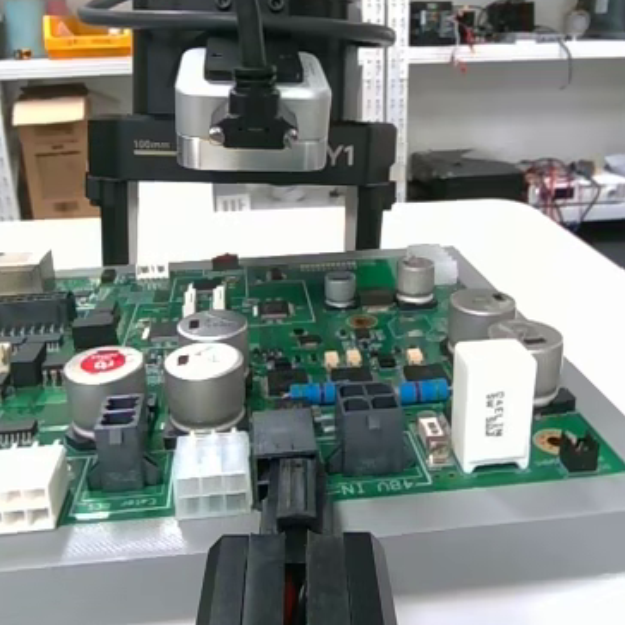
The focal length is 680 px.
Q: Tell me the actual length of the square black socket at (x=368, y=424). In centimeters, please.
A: Somewhere around 2.0 centimeters.
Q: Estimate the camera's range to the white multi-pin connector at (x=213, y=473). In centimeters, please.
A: Somewhere near 13.4 centimeters.
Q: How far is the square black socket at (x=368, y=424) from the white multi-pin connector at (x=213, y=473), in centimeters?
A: Somewhere around 3.4 centimeters.
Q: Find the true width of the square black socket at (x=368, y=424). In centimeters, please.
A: Maybe 1.4 centimeters.
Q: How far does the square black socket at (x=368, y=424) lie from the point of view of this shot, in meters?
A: It's 0.144 meters away.
